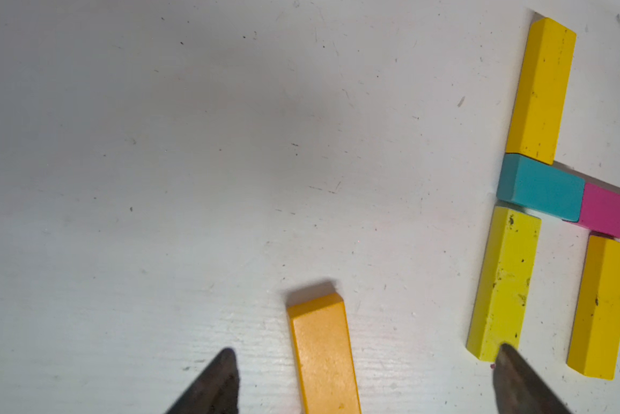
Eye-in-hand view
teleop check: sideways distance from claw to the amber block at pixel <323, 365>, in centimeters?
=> Left 2.0 cm
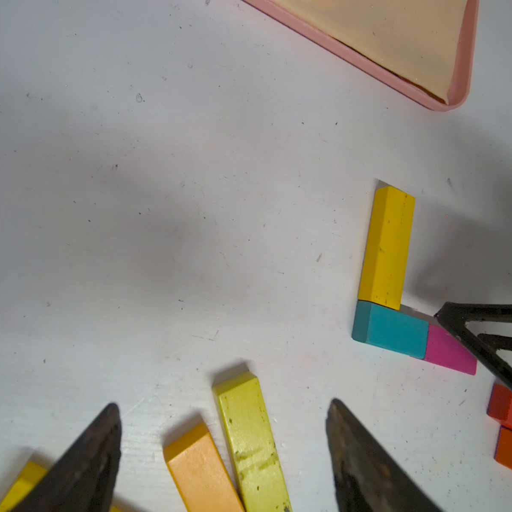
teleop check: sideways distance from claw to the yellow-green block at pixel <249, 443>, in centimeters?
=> Right 1.8 cm
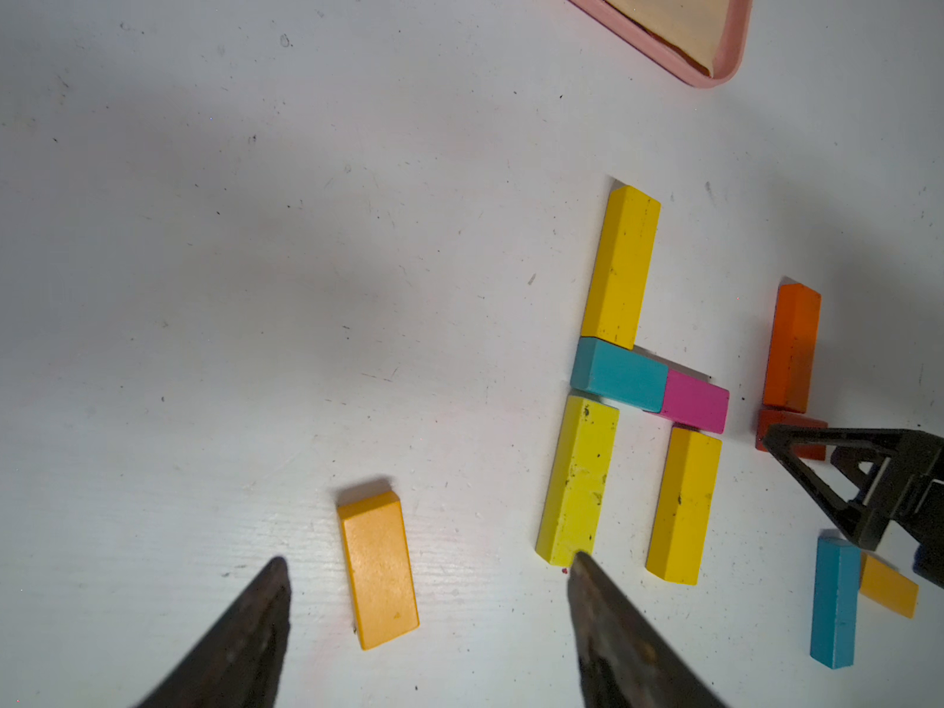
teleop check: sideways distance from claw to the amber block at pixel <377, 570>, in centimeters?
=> Left 2.2 cm
